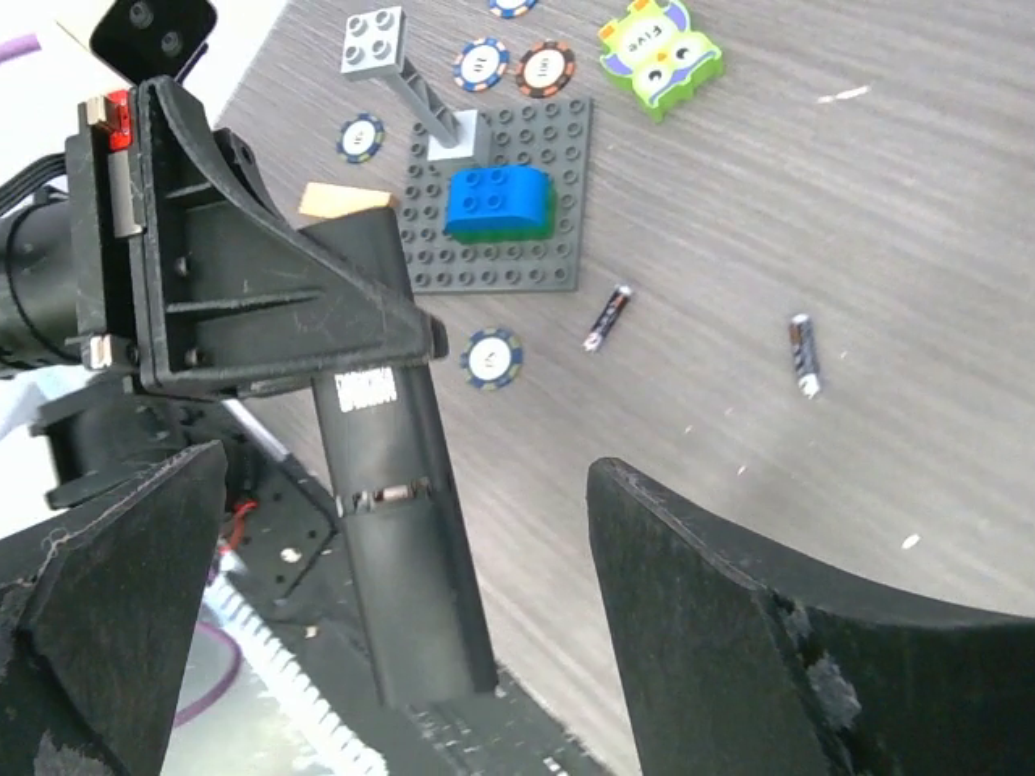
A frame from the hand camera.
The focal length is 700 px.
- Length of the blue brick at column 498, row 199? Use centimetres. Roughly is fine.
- Around 6 cm, longest side.
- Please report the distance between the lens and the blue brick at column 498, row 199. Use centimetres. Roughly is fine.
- About 41 cm.
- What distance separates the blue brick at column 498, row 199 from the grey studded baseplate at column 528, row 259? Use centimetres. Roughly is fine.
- Best guess: 5 cm.
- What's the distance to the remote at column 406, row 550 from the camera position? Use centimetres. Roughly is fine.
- Depth: 21 cm.
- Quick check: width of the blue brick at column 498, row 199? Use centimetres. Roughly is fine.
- 4 cm wide.
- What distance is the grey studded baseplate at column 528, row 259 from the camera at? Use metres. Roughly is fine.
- I'd estimate 0.44 m.
